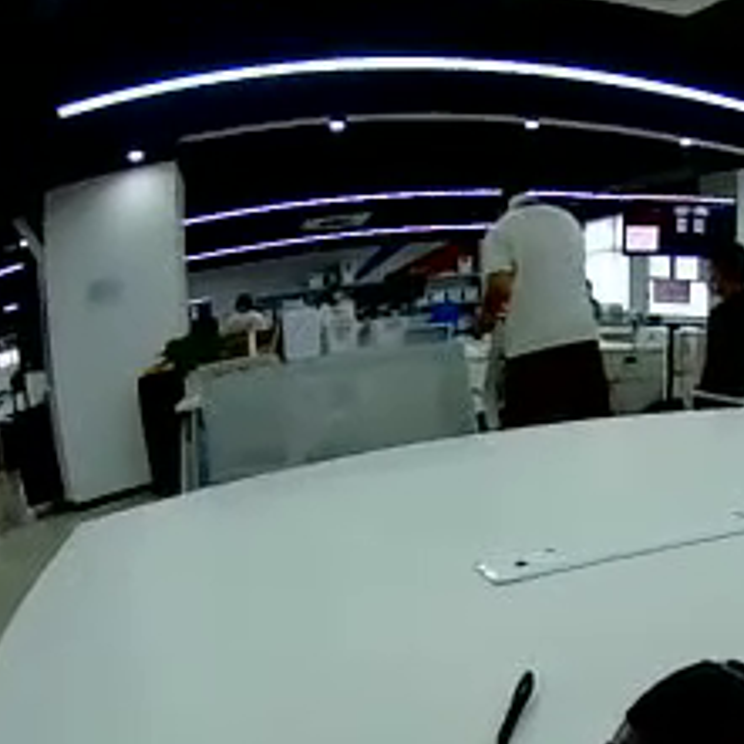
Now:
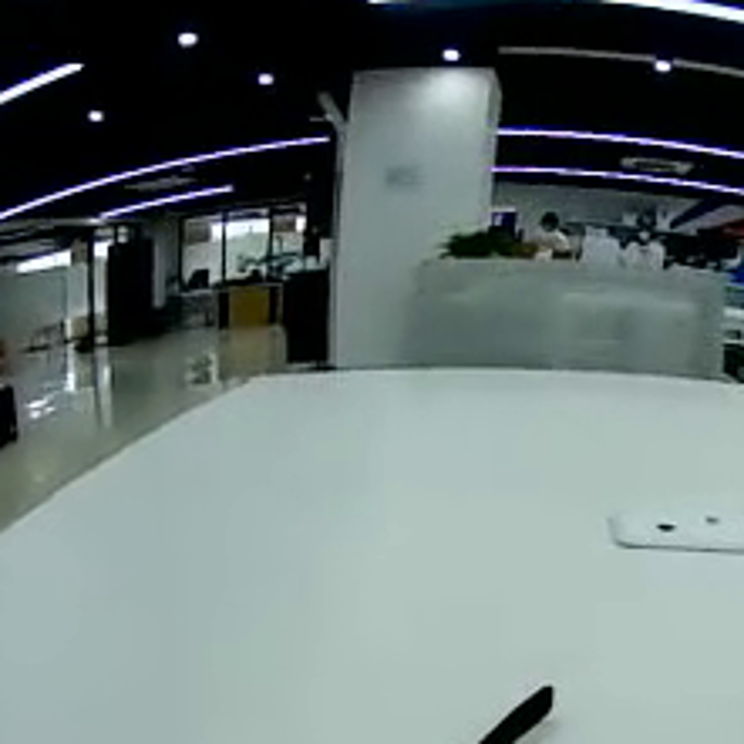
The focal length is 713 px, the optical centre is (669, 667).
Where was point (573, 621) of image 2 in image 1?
[492, 643]
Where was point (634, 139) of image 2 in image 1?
[312, 202]
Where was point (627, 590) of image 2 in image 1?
[521, 611]
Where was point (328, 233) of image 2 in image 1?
[39, 365]
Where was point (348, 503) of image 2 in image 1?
[272, 606]
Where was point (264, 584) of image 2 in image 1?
[263, 676]
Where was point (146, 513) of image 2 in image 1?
[99, 658]
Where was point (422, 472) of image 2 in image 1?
[310, 570]
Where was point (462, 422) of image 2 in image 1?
[302, 523]
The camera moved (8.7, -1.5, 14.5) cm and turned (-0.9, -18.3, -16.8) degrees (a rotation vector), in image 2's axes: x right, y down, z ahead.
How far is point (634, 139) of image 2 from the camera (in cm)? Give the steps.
Match in image 1: (312, 202)
Lens distortion: too large to triangulate
Depth by eye ≈ 512.1 cm
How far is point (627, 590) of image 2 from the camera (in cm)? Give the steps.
Match in image 1: (521, 611)
Lens distortion: small
With the camera's turn undone = (521, 611) rotated by (0.9, 18.3, 16.8) degrees = (772, 594)
Shift in x = 772 - 627 = 145 px
Pixels from centre = 772 - 669 = 103 px
Depth = (focal length × move right - pixels from centre × move ahead) / shift = (713 × 8.7 - 103 × 14.5) / 145 = (6203.1 - 1493.5) / 145 = 4709.6 / 145 = 32.5 cm
